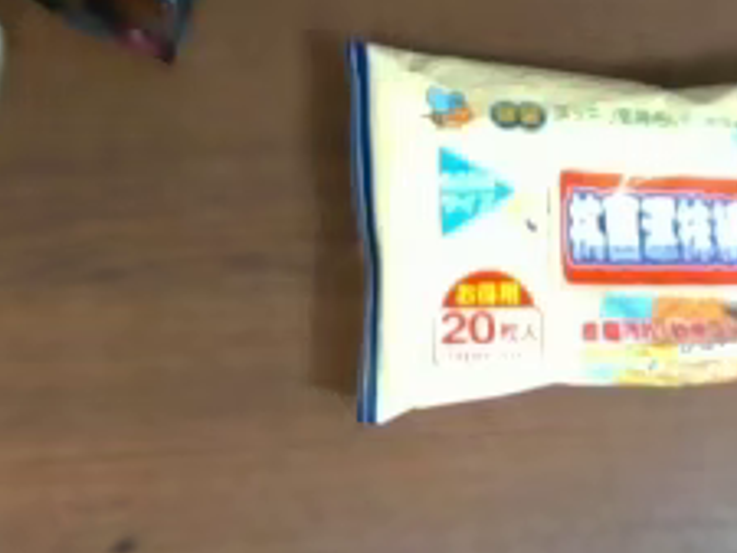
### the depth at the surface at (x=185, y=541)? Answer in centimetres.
~37.3 centimetres

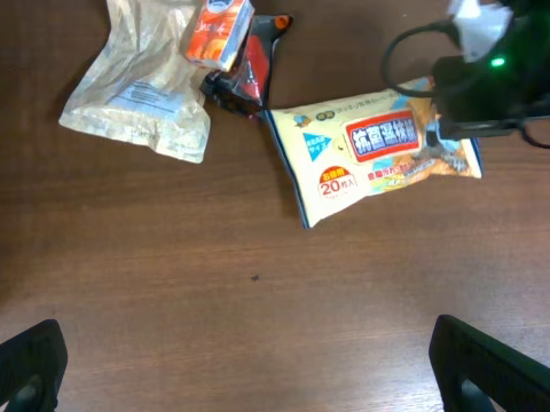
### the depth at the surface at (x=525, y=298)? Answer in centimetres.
~43.9 centimetres

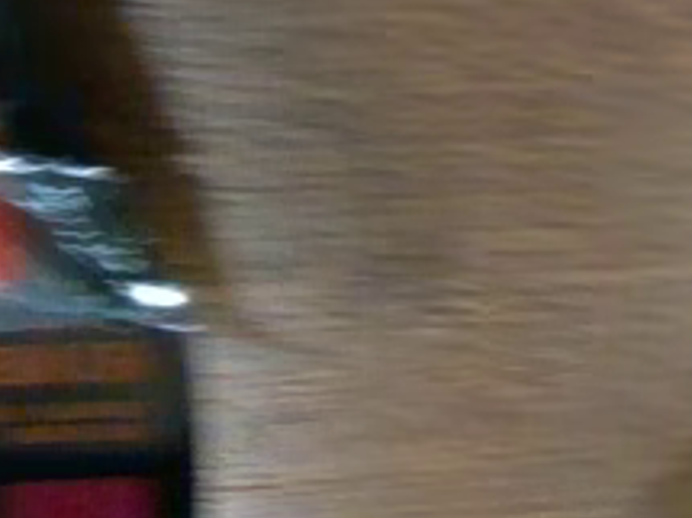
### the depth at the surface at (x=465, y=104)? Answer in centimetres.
~9.4 centimetres

